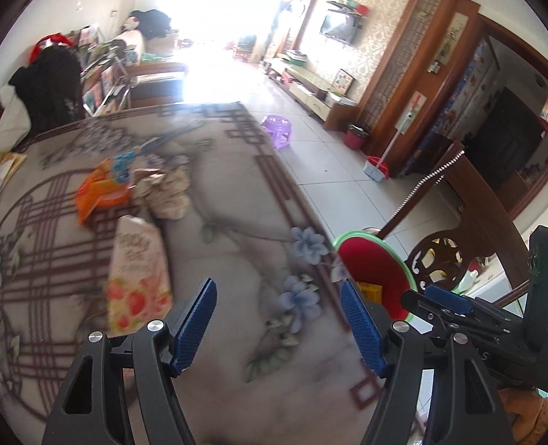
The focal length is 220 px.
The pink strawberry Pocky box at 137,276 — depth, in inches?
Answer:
7.2 in
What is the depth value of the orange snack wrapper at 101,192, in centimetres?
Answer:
24.7 cm
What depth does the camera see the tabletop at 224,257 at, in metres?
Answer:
0.281 m
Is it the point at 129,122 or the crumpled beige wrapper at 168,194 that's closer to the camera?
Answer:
the crumpled beige wrapper at 168,194
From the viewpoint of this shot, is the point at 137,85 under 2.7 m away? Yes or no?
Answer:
yes
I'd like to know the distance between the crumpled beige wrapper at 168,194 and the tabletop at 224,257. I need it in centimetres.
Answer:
11.1 cm
